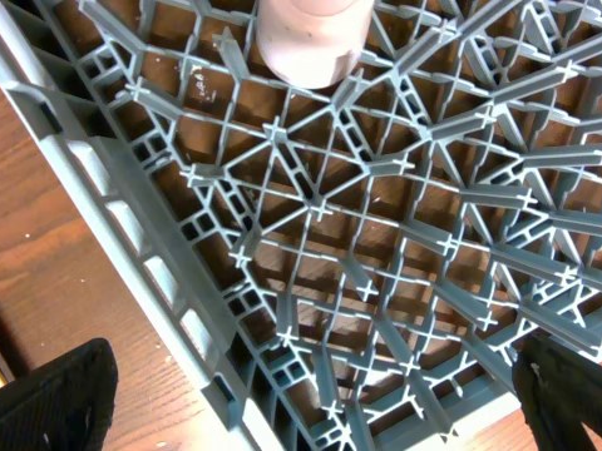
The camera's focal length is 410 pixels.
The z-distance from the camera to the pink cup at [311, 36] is 0.207 metres.
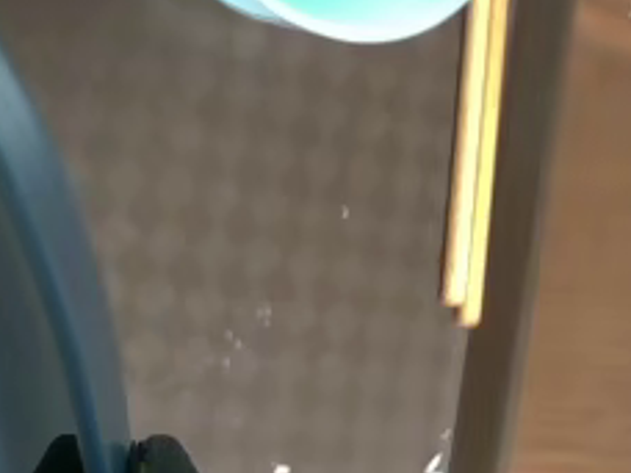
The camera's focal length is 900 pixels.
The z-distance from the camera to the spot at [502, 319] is 0.366 metres.
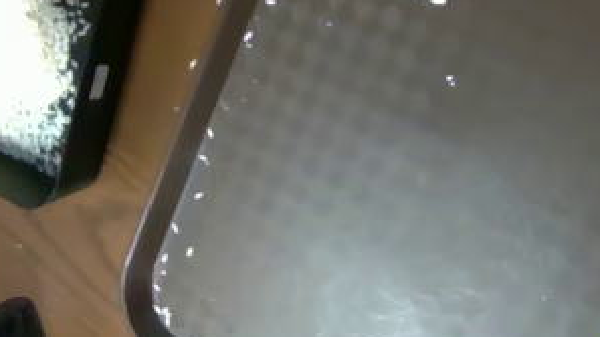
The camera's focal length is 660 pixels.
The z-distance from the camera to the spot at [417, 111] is 0.355 metres.
